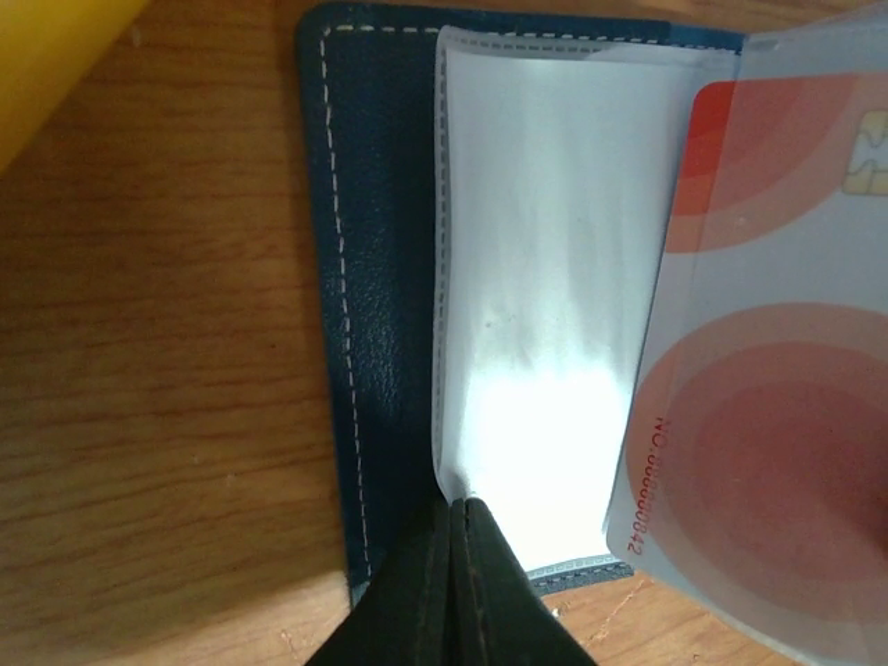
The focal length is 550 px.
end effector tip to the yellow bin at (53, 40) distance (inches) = 3.6
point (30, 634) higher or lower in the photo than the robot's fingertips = lower
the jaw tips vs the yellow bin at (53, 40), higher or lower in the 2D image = lower
